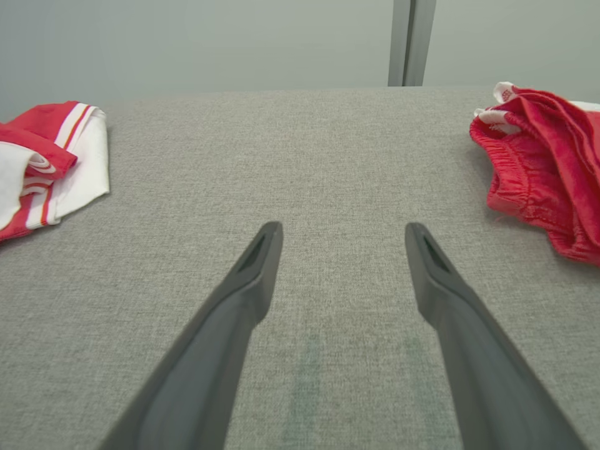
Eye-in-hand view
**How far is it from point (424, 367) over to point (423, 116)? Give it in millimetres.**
Best guess: 231 millimetres.

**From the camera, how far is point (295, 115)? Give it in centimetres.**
30.2 centimetres, roughly.

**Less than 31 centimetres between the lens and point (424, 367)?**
yes

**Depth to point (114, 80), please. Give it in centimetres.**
Somewhere near 66.2 centimetres.

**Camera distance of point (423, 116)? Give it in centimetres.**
Roughly 27.7 centimetres from the viewpoint.

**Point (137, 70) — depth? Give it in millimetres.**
Roughly 646 millimetres from the viewpoint.

